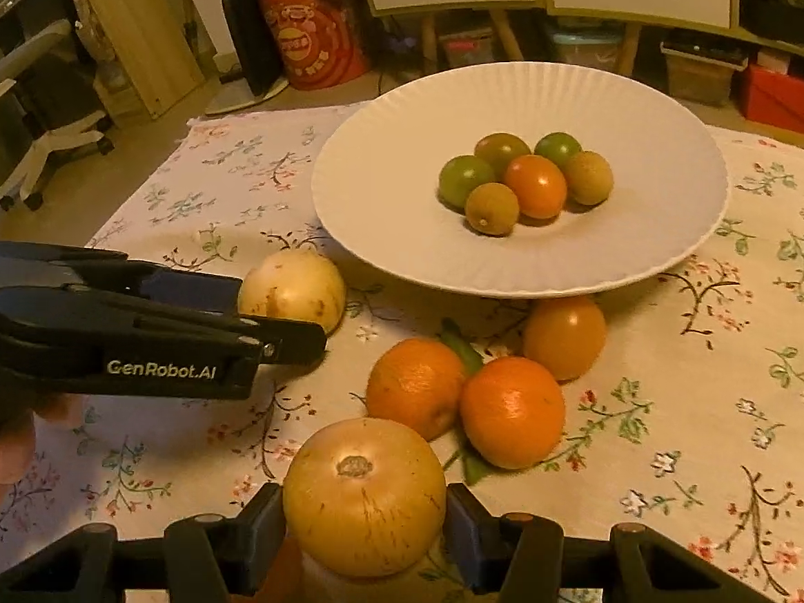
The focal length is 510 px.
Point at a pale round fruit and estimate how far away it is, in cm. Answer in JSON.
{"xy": [365, 483], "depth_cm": 13.3}
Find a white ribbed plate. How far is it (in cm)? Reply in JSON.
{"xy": [376, 171], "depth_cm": 26.2}
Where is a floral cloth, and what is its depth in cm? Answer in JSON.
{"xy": [744, 414], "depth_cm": 15.4}
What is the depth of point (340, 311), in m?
0.229
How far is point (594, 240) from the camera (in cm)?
20.6
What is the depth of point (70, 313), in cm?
12.4
